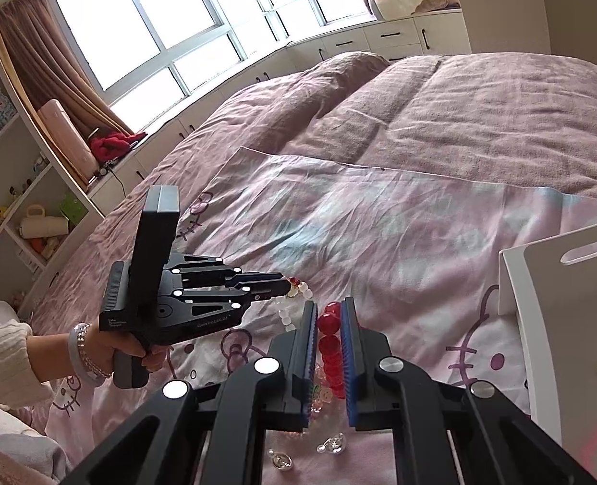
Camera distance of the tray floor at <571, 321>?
173 mm
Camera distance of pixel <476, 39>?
868 mm
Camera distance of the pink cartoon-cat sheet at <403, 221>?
341 mm
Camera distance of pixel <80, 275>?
822 mm
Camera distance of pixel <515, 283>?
150 mm
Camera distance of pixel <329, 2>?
1954 mm
